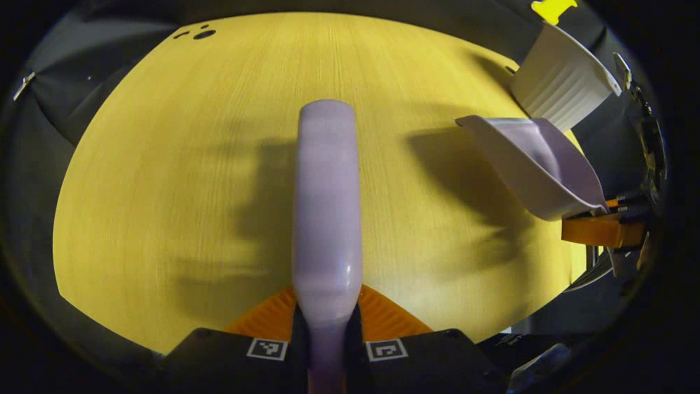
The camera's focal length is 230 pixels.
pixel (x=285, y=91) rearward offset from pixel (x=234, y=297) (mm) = 96
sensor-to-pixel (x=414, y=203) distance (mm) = 221
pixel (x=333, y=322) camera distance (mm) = 98
